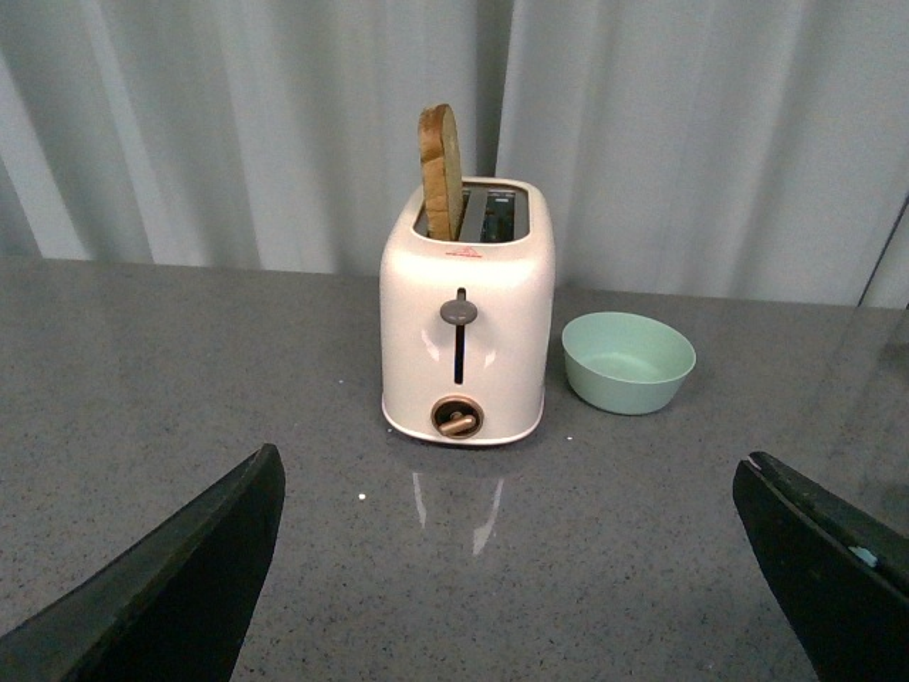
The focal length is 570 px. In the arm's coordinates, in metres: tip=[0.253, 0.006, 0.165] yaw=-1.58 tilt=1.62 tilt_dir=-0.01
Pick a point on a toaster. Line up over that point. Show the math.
Toaster: at (465, 304)
Where the gripper would land: below the image
Gap right in the image ≈ 0.003 m
Gap up in the image ≈ 0.254 m
Image right, in the arm's axes = (cos(yaw), sin(yaw)) = (cos(-1.58), sin(-1.58)) = (-0.009, -1.000)
Image up, in the arm's axes = (-sin(yaw), cos(yaw)) = (1.000, -0.009)
Move = gap right · image right + gap up · image up = 0.003 · (-0.009, -1.000) + 0.254 · (1.000, -0.009) = (0.254, -0.005) m
Target = tip + move = (0.253, 0.006) + (0.254, -0.005) = (0.507, 0.001) m
Length of the move = √(0.254² + (-0.005)²) = 0.254 m
Already lined up (within 0.02 m)? 0.254 ≥ 0.02, so no
